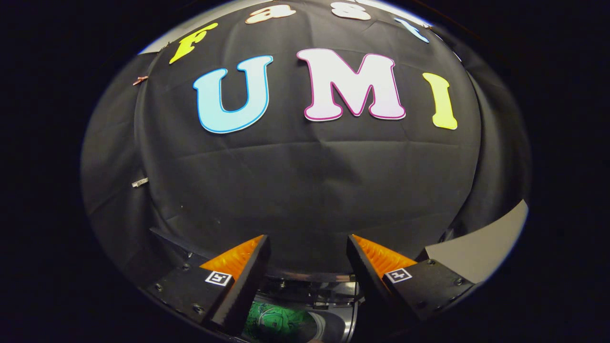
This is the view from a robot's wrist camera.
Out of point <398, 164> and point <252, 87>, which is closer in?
point <252, 87>
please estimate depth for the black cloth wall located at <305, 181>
0.514m
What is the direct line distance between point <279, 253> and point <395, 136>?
0.725m
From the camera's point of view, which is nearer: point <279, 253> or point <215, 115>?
point <215, 115>
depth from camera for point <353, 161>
0.489m
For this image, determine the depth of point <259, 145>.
0.474m
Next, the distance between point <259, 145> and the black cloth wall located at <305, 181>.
0.201m
